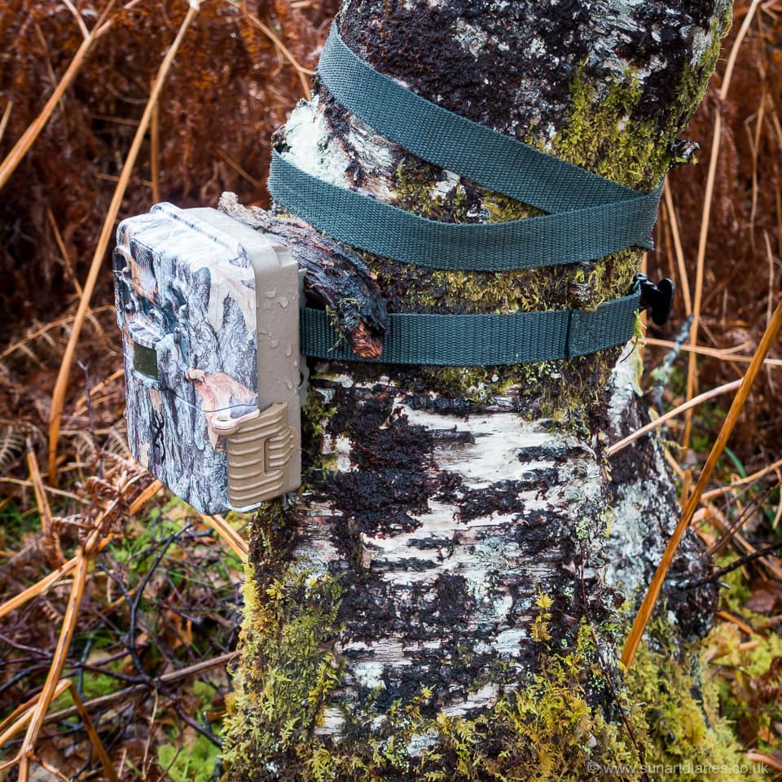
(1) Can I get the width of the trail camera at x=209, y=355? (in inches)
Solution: 3.1 in
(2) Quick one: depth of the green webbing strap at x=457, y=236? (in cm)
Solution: 49.7 cm
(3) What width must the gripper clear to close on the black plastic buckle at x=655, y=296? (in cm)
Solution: 2.8 cm
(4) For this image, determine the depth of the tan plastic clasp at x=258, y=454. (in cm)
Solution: 49.5 cm
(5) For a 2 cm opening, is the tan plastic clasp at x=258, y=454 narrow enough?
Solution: no
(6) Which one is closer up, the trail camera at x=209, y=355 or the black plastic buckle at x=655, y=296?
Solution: the trail camera
